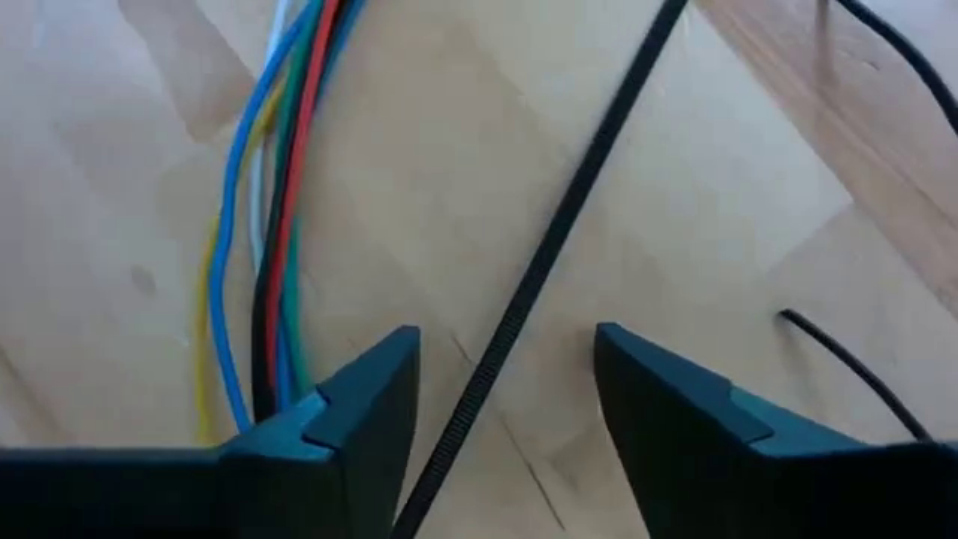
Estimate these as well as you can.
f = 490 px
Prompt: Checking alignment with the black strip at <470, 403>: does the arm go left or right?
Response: left

